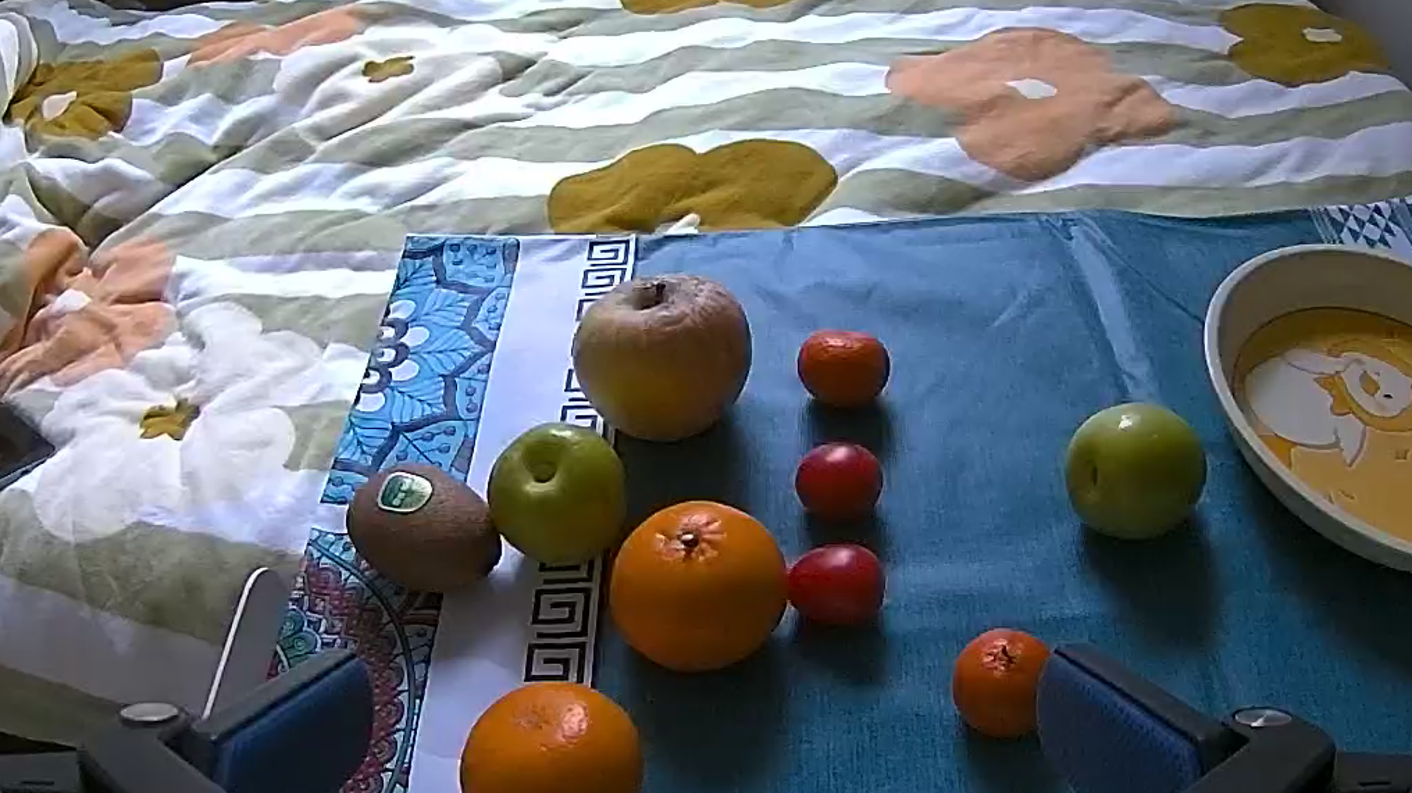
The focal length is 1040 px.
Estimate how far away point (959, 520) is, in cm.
40.0
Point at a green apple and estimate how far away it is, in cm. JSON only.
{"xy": [1134, 465], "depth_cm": 35.7}
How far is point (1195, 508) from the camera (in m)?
0.386
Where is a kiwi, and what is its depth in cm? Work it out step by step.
Pixel: (424, 528)
Endpoints: (392, 578), (458, 480)
Size in the image = sqrt((458 - 392)^2 + (578 - 480)^2) = 118 px
True size ≈ 4.6 cm
Distance = focal length * true size / size in the image = 1040 * 4.6 / 118 = 40.5 cm
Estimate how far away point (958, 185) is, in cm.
88.3
